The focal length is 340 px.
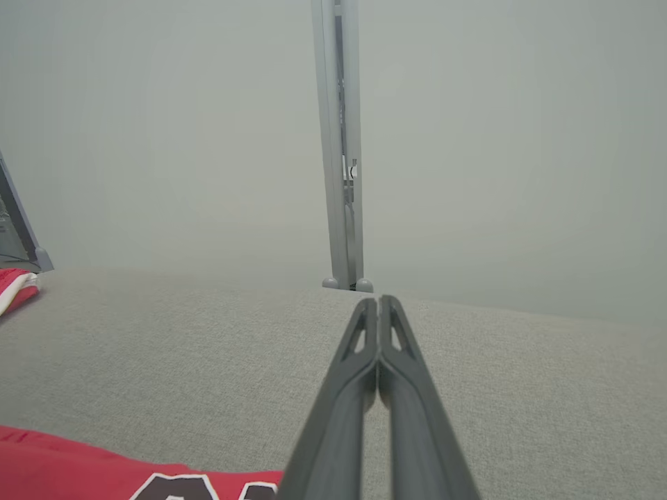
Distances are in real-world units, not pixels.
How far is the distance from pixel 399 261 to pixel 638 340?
1.443 ft

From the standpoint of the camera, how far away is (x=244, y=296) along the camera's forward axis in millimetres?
441

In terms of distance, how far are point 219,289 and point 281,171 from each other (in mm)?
328

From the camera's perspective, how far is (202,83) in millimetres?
717

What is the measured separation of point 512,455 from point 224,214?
2.423ft

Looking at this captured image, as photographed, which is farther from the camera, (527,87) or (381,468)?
(527,87)

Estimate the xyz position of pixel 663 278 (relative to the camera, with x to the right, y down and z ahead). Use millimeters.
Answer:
(579, 48, 528)

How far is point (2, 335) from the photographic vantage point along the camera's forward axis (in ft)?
1.274

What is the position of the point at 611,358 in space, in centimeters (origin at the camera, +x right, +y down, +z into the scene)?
(25.7, 10.0, 28.1)

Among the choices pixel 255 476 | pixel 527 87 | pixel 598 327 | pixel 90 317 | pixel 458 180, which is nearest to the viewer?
pixel 255 476

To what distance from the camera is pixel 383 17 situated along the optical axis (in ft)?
1.885

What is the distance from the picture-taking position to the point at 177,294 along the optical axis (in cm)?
46.2

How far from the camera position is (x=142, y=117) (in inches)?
31.22

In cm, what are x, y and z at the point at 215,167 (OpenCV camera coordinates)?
(-24.8, -17.2, 77.5)

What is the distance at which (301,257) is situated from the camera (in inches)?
30.65

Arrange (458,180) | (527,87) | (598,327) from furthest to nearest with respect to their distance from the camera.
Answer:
(458,180) → (527,87) → (598,327)

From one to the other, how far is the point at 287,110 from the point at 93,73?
0.456m

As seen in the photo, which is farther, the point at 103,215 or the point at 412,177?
the point at 103,215

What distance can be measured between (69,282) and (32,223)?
2.392 ft

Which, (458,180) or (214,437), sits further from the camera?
(458,180)

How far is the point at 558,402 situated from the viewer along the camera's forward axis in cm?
23.4

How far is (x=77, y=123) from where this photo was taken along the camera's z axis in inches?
34.05

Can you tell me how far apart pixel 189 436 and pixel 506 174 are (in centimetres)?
58.6
